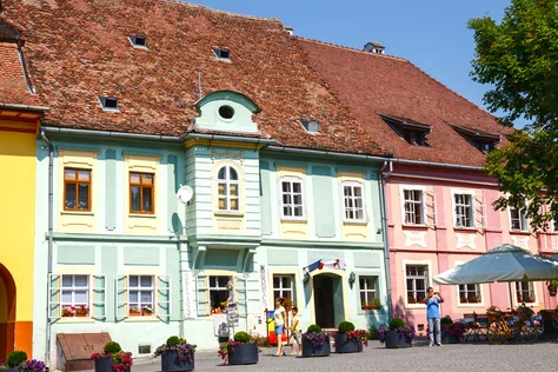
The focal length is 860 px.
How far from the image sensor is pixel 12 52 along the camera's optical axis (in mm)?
25832

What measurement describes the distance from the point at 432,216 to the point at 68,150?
1395 centimetres

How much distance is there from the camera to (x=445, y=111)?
36659 mm

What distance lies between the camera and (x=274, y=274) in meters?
28.0

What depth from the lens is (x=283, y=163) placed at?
28.8 m

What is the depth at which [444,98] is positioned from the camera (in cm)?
3794

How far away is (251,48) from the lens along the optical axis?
110ft

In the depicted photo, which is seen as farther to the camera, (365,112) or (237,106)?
(365,112)

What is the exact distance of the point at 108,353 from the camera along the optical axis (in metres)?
18.4

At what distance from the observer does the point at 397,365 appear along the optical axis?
1771 centimetres

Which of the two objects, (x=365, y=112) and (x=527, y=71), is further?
(x=365, y=112)

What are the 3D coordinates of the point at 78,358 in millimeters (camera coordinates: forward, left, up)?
(22714, 5290, -4545)

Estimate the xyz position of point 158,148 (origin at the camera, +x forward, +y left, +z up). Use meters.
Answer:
(26.42, 3.70, 1.14)

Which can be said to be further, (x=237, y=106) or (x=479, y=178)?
(x=479, y=178)

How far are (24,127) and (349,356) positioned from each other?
437 inches

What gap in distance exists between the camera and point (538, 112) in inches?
1052

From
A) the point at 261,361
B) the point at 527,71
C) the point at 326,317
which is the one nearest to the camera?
the point at 261,361

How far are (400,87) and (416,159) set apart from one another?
6393 millimetres

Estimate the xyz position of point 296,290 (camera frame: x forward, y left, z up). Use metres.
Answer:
(28.40, -0.56, -3.43)

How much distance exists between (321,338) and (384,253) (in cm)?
934

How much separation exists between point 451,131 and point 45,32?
16.4m

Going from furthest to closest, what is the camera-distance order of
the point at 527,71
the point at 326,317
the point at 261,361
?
the point at 326,317 → the point at 527,71 → the point at 261,361

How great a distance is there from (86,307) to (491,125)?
67.2 feet
